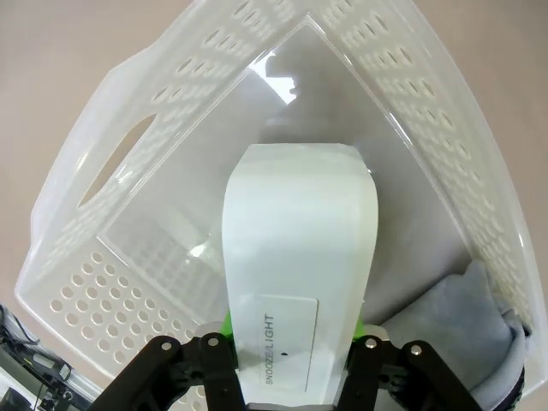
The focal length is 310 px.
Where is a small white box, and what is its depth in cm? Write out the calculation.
Position in the image: (300, 256)
Opposite edges: (226, 274), (368, 274)
Span in the image = 368 - 226 = 142 px
Physical span ≈ 4.3 cm
Depth = focal length · physical span / span in the image = 310 · 4.3 / 142 = 9.4 cm
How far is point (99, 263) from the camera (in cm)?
18.2
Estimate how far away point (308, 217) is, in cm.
8.4
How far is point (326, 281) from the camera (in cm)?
9.0
